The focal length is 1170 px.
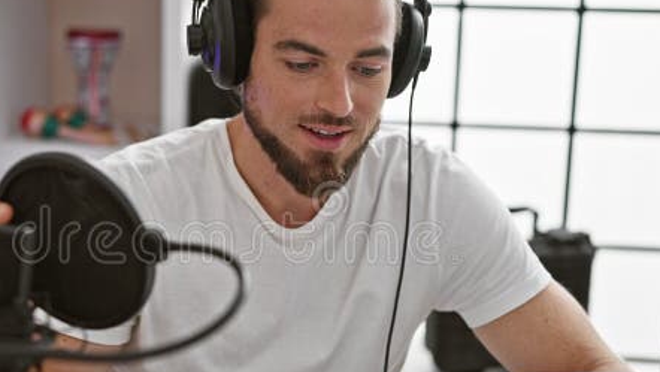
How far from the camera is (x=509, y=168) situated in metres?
2.75

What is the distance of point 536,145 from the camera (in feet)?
8.96

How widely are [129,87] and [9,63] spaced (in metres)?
0.31

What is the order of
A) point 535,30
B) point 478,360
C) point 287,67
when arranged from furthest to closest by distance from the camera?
point 535,30, point 478,360, point 287,67

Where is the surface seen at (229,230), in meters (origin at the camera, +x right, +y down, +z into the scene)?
(-0.12, 0.05, 1.40)

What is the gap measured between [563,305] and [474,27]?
1.30 m

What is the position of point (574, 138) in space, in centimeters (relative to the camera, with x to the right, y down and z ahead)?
(55, -11, 270)

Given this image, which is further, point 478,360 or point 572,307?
point 478,360

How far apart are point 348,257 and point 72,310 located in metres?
0.59

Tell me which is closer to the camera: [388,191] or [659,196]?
[388,191]

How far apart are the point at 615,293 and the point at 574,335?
4.58ft

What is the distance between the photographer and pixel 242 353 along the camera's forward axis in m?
1.38

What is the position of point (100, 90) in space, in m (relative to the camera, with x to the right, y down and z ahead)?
(-0.49, -0.21, 2.48)

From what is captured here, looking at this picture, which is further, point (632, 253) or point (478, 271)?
point (632, 253)

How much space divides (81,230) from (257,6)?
23.0 inches

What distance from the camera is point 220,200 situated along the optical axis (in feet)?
4.62

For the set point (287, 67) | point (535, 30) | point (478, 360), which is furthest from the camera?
point (535, 30)

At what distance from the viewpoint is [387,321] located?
1.44 m

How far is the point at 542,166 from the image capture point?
8.97ft

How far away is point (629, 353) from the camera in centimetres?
281

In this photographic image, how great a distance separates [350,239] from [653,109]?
1.43 meters

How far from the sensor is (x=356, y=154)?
4.67 ft

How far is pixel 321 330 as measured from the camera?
141cm
